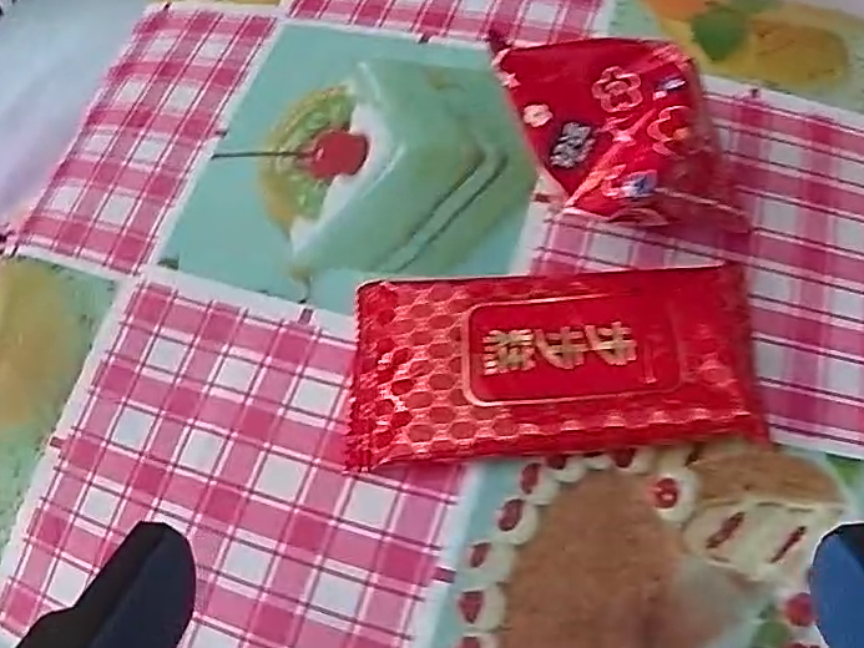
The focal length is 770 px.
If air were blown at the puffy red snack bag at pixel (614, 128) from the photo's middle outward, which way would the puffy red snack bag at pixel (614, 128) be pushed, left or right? right
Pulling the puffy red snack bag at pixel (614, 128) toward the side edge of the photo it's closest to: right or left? right
